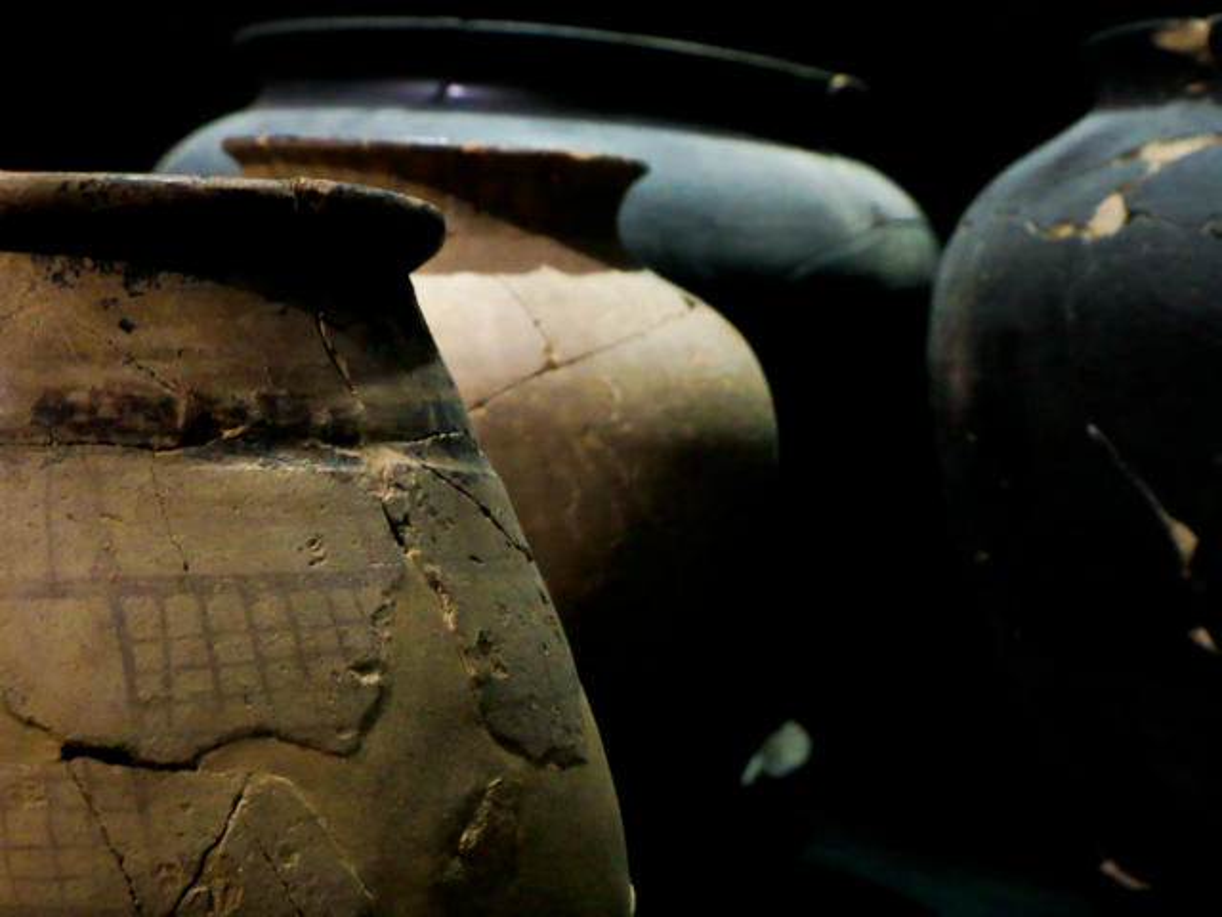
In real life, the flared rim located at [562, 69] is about 32 cm long.
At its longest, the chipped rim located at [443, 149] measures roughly 18 cm.
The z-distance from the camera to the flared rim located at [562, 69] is 130 cm.
